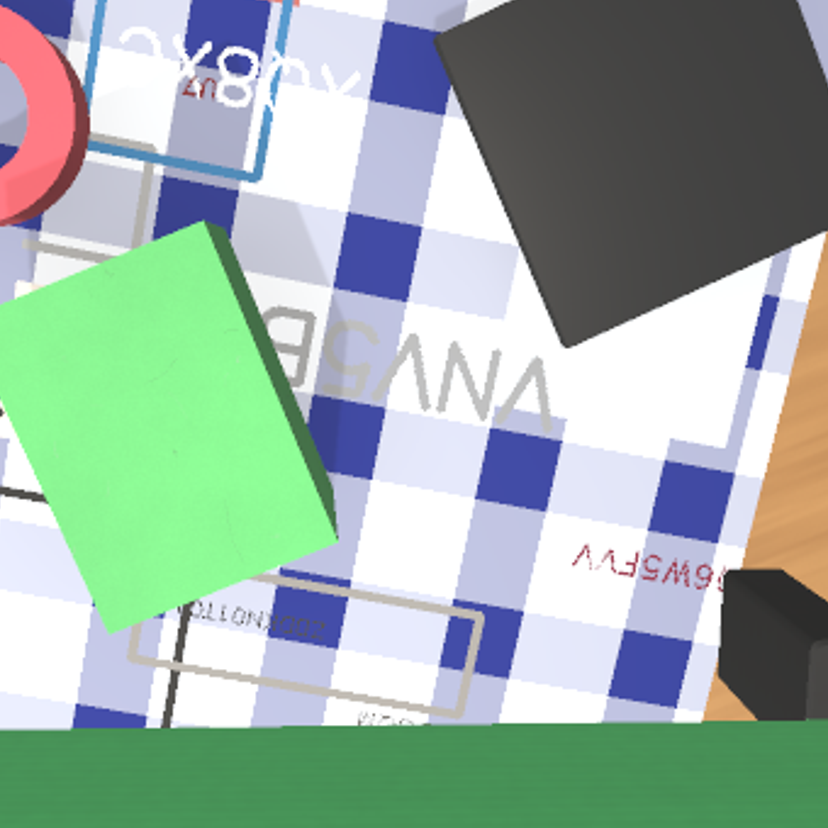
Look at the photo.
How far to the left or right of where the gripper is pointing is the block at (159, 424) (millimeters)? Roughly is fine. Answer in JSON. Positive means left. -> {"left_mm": 36}
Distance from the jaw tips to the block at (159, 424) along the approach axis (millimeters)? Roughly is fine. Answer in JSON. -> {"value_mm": 104}
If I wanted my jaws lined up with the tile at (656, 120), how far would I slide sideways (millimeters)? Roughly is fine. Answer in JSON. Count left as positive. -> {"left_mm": -88}
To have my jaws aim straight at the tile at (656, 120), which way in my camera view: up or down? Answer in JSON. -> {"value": "up"}
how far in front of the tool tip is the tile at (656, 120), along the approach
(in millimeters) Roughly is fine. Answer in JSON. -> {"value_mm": 158}
